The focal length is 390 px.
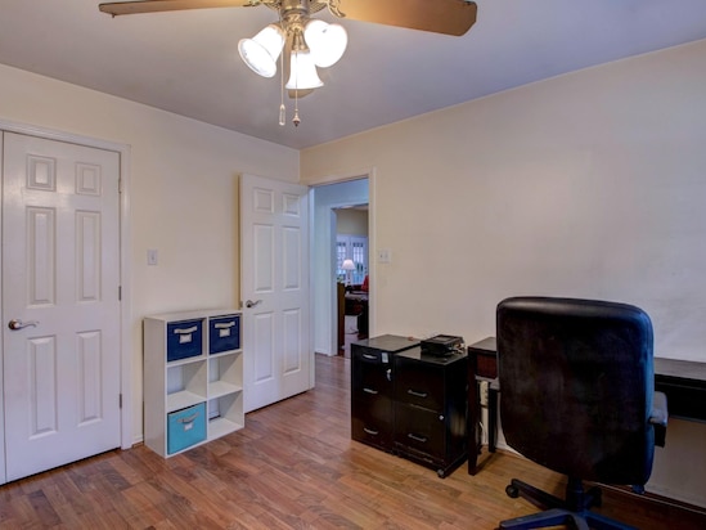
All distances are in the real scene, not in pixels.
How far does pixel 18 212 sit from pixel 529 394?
2872 millimetres

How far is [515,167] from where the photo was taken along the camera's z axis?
2.59 meters

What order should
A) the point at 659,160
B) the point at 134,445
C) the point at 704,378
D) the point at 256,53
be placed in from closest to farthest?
the point at 256,53 < the point at 704,378 < the point at 659,160 < the point at 134,445

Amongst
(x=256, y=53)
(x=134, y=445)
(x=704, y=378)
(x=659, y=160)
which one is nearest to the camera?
(x=256, y=53)

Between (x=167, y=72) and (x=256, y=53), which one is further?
(x=167, y=72)

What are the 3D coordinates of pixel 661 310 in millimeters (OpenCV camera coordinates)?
(1665, 246, 2140)

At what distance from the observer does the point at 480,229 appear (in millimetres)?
2734

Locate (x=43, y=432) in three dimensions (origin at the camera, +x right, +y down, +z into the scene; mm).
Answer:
(-1879, 1016, 2273)

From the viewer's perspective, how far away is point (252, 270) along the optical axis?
327 centimetres

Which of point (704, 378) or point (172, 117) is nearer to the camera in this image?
point (704, 378)

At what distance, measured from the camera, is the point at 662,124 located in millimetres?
2126

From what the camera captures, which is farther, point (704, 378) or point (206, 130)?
point (206, 130)

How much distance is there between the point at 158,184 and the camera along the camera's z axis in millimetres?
2799

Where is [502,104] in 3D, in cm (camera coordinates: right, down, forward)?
(100, -108, 263)

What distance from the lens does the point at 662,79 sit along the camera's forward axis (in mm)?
2124

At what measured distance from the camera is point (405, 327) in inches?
123

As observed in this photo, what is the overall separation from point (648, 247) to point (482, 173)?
3.47 ft

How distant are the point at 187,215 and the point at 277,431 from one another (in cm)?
180

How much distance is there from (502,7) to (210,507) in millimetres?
2797

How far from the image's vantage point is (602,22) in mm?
1866

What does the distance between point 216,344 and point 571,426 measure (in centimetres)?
226

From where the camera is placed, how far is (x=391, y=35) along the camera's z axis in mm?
1908

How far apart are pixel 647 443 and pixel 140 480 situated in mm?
2531
